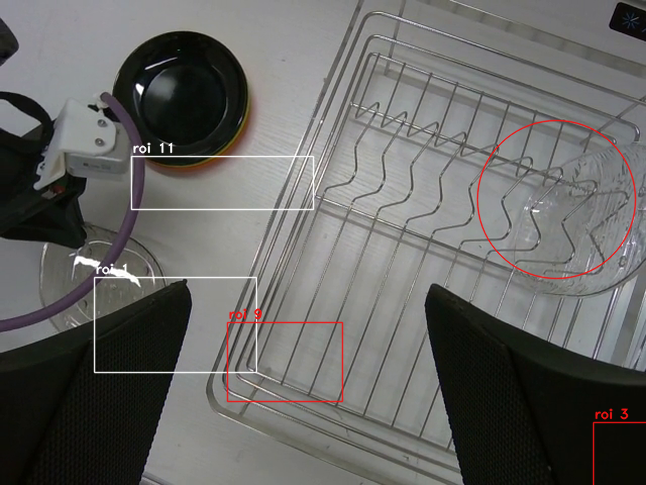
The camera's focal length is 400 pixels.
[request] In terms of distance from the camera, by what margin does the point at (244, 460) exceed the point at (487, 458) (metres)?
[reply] Approximately 0.331 m.
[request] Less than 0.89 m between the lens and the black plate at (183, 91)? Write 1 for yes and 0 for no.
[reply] 1
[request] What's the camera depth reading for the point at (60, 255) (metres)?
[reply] Approximately 0.446 m.
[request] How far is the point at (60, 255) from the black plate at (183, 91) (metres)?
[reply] Approximately 0.233 m.
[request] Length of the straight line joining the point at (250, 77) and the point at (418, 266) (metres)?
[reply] Approximately 0.289 m.
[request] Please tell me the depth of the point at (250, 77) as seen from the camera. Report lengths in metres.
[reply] Approximately 0.457 m.
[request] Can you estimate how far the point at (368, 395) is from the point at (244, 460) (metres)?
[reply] Approximately 0.152 m.
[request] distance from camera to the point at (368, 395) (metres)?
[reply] Approximately 0.424 m.
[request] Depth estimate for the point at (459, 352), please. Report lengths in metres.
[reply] Approximately 0.112 m.
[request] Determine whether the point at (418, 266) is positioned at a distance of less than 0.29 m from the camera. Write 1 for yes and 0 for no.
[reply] 0
